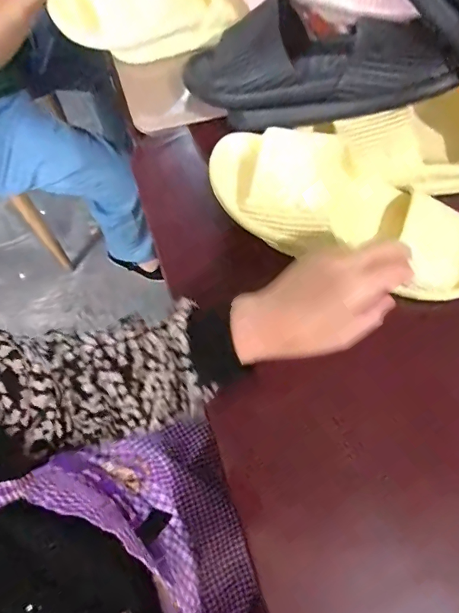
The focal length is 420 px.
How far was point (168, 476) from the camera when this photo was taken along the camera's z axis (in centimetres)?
53.4

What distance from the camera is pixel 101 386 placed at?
33.9cm

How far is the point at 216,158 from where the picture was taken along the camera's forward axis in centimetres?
43.9

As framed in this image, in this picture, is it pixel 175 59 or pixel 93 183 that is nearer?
pixel 175 59

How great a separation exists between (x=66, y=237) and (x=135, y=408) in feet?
4.15

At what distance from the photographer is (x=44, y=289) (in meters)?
1.31

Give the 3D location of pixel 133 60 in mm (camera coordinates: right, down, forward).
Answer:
(-124, -317, 570)

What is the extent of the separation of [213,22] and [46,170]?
501 millimetres

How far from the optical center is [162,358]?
1.102 feet

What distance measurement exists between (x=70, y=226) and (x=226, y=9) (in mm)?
1063

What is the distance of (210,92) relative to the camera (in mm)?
500

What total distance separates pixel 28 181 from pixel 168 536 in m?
0.77

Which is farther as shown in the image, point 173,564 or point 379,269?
point 173,564

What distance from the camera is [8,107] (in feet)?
2.76

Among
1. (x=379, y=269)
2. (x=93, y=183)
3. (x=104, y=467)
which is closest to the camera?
(x=379, y=269)

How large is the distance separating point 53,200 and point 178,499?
3.767 ft

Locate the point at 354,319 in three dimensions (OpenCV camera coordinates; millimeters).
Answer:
(100, 11, 332)

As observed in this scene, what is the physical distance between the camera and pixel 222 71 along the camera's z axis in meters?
0.49

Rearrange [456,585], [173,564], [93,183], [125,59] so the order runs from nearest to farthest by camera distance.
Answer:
[456,585] → [173,564] → [125,59] → [93,183]

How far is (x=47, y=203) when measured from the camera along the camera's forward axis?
139.0cm

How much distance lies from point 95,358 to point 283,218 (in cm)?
21.5

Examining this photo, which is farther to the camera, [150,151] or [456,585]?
[150,151]

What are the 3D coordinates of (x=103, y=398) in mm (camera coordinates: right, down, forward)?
(-103, 76, 343)
